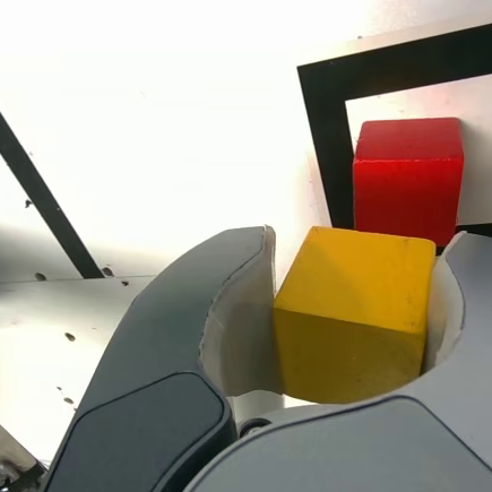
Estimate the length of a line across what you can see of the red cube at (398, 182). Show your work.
Actual size ≈ 4.0 cm
Endpoints: (353, 182), (462, 182)
Apparent size = 462 − 353 = 109 px
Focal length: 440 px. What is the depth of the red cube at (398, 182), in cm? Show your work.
Depth = focal length × actual size / apparent size = 440 × 4.0 / 109 = 16.1 cm
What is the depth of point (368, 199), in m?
0.18
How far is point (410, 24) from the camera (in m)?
0.17
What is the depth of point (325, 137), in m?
0.21
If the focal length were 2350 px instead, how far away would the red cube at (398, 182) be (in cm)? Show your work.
Depth = focal length × actual size / apparent size = 2350 × 4.0 / 109 = 86.2 cm
